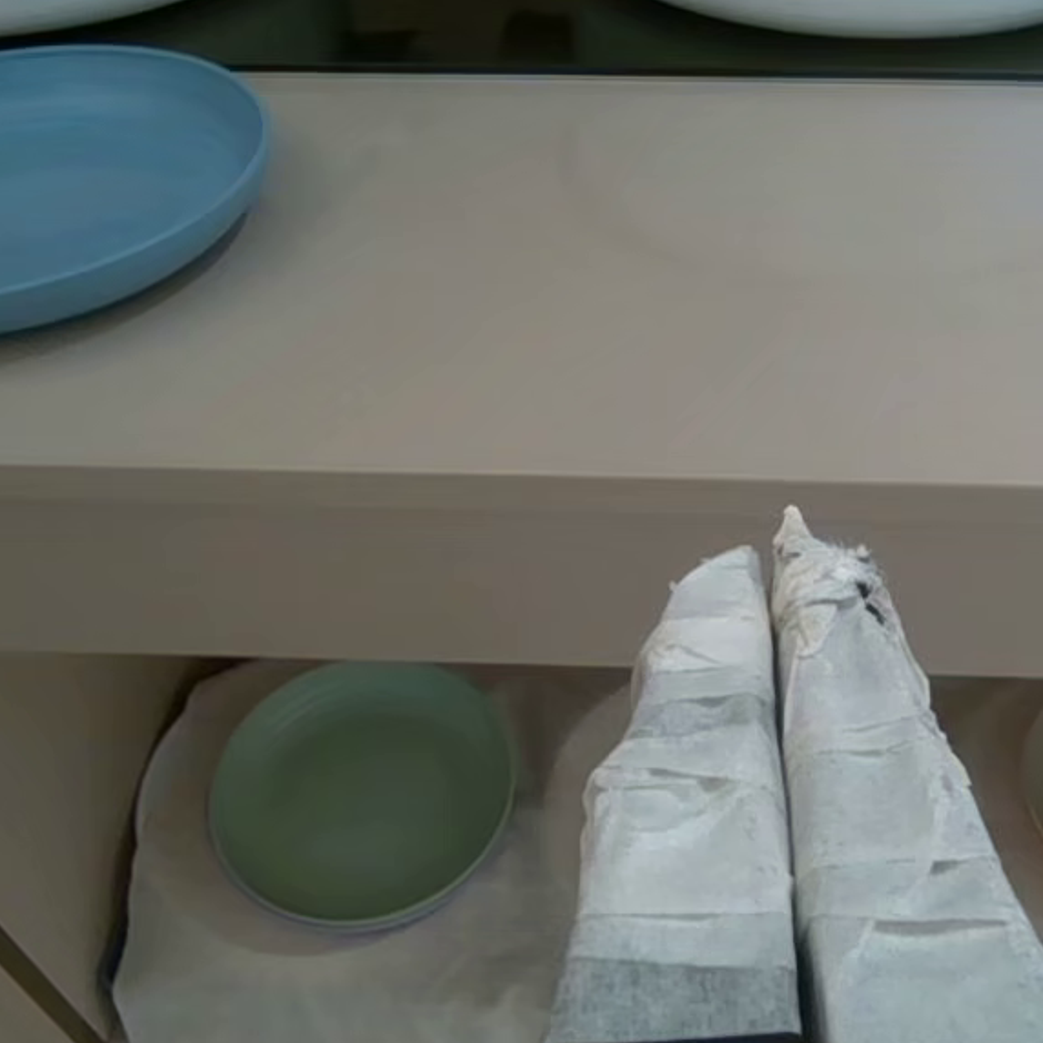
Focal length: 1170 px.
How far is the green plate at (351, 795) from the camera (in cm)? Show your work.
True size ≈ 19.5 cm
Edge pixels: (206, 795), (515, 795)
Apparent size = 515 − 206 = 309 px
Depth = focal length × true size / apparent size = 1170 × 19.5 / 309 = 73.8 cm
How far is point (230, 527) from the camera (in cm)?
34.8
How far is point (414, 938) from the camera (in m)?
0.70
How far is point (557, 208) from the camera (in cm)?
42.8
